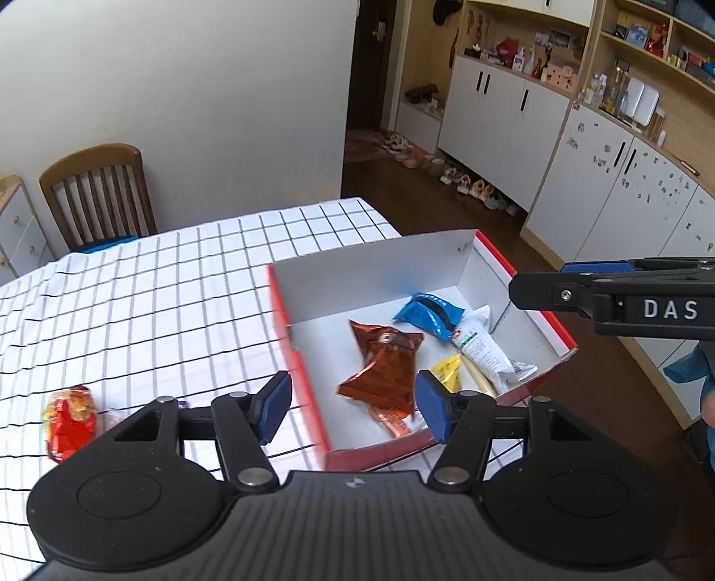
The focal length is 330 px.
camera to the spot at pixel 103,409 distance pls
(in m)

0.292

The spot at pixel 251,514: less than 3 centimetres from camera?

No

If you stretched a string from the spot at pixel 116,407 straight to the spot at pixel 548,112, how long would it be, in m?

2.072

